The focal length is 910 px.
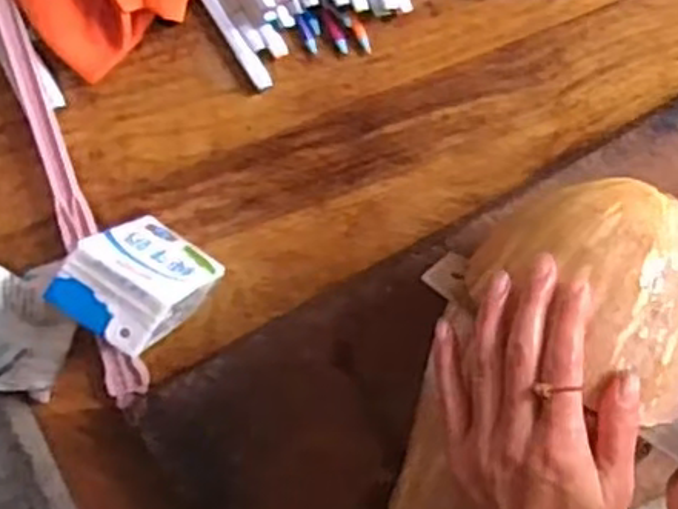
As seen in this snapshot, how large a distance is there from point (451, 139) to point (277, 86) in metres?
0.123

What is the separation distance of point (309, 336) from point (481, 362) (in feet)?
0.630

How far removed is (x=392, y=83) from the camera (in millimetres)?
629

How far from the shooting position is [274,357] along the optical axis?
64.6cm

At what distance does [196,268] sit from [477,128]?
20.6 centimetres

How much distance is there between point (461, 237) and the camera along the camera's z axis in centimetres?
59.8

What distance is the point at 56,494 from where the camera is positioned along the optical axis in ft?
2.332

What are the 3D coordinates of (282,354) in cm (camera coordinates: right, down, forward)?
(-3.2, 6.5, 64.4)

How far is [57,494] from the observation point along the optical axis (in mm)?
711

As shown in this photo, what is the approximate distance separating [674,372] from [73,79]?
0.445 metres

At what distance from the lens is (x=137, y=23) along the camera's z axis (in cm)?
63.8

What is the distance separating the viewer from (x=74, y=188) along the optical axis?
66.9 centimetres

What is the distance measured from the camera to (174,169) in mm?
667

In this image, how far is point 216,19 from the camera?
0.632 meters

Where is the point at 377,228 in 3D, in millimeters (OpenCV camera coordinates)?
(31, -20, 655)

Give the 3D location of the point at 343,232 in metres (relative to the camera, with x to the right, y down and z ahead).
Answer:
(0.008, -0.016, 0.655)
